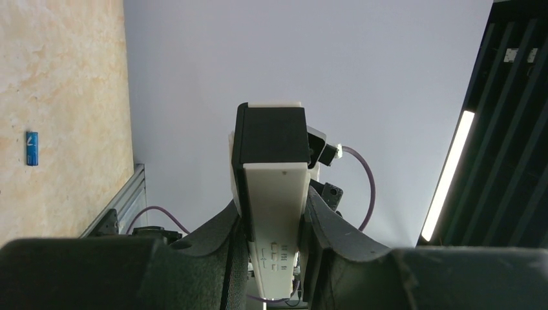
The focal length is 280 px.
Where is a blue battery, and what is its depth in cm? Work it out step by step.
Pixel: (31, 135)
Edges: (31, 132), (31, 165)
Size in the image = 165 - 132 = 33 px
Real size ~ 4.2 cm
Depth = focal length * real size / size in the image = 280 * 4.2 / 33 = 35.6 cm
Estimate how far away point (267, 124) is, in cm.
8.9
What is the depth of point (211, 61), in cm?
71.5
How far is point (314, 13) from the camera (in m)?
0.704
